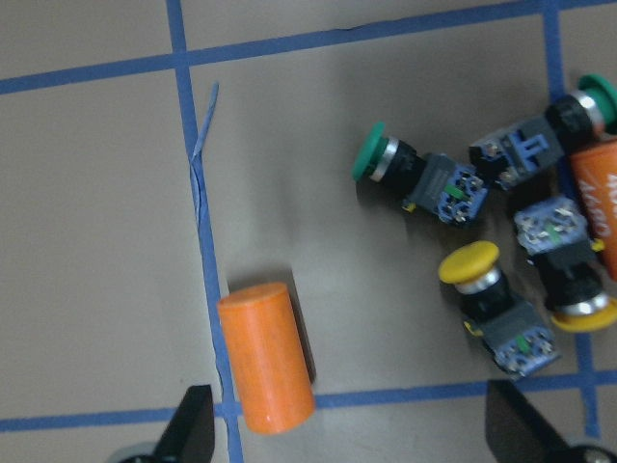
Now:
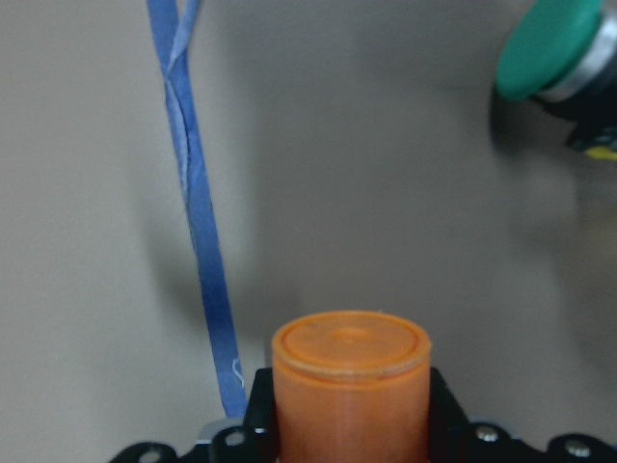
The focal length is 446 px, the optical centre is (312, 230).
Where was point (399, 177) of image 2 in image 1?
[339, 239]
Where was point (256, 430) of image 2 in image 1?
on the gripper
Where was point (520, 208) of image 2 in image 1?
[420, 262]
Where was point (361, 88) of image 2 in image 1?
[315, 182]
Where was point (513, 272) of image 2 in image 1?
[416, 305]
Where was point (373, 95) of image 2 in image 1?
[323, 187]
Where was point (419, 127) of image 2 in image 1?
[353, 207]
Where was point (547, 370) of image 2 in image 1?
[441, 375]
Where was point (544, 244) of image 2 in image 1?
[437, 287]
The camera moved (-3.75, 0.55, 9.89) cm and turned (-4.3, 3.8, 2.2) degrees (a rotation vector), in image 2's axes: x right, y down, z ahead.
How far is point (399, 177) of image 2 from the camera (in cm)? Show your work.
Same point in image 1: (339, 239)
Lens distortion: small
Corrected for the turn = (339, 239) rotated by (4.3, -3.8, -2.2) degrees = (309, 205)
Disparity in x = 309 - 399 = -90 px
Pixels from centre = 309 - 312 = -3 px
Depth = (focal length * move right - pixels from centre * move ahead) / disparity = (446 * (-3.75) - (-3) * 9.89) / (-90) = (-1672.5 - (-29.67)) / (-90) = -1642.83 / (-90) = 18.3 cm
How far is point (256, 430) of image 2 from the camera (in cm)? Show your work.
Same point in image 1: it moves with the camera, so can't triangulate
Depth ~ 11.7 cm
